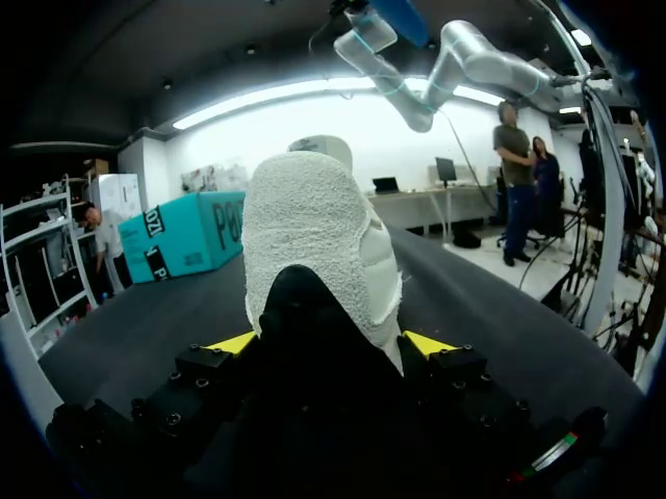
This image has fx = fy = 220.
The estimated depth of the spot at pixel (469, 189) from the camera is 2.67 metres.
When the spot at pixel (264, 123) and the spot at pixel (344, 243) are compared by distance to the camera, the closer is the spot at pixel (344, 243).
In this photo, of the spot at pixel (421, 136) and the spot at pixel (218, 192), the one closer to the camera is the spot at pixel (218, 192).
Seen from the camera, the spot at pixel (360, 180) lies at a depth of 3.12 metres.
